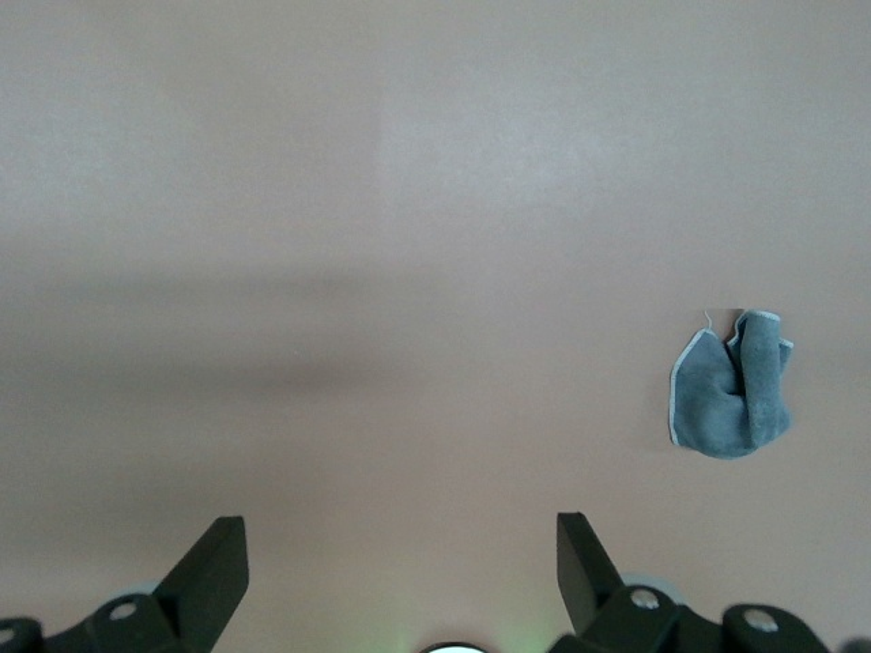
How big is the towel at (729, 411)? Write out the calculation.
True span: about 14.4 cm
Edge pixels: (728, 459), (732, 338)
Span in pixels = sqrt((732 - 728)^2 + (459 - 338)^2) = 121 px
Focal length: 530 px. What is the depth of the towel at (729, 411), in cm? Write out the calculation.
Depth = focal length * true span / span in pixels = 530 * 14.4 / 121 = 63.1 cm
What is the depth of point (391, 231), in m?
0.559
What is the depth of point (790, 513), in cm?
66.1
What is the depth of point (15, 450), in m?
0.596
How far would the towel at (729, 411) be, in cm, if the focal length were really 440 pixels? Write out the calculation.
Depth = focal length * true span / span in pixels = 440 * 14.4 / 121 = 52.4 cm
